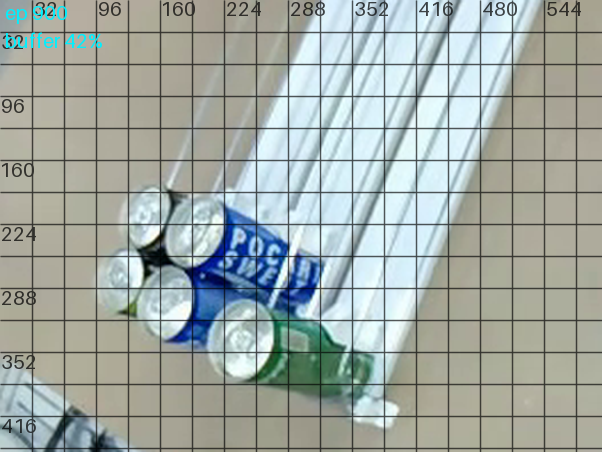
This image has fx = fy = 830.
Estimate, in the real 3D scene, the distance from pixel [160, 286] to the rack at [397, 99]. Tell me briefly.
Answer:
Somewhere around 25.0 cm.
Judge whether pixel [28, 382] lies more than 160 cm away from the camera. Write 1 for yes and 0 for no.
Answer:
0
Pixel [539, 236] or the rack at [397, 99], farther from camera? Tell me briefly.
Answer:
The rack at [397, 99], by depth.
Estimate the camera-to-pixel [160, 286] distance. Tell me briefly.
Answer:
I'd say 57.3 cm.
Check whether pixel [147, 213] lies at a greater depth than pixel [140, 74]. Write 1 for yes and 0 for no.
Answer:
0
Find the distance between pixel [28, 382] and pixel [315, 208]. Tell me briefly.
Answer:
I get 58.0 cm.
